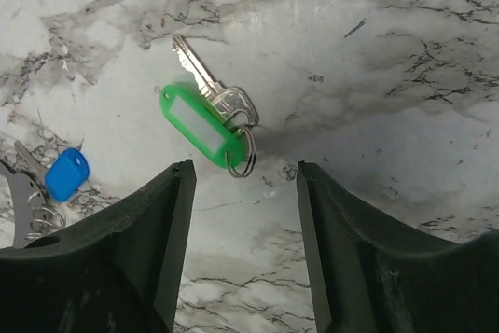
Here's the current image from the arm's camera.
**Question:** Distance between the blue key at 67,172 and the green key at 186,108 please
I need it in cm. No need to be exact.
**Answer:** It's about 11 cm.

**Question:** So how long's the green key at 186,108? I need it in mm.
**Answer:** Probably 48 mm.

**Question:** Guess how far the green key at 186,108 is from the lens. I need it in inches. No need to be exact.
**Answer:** Around 6 in.

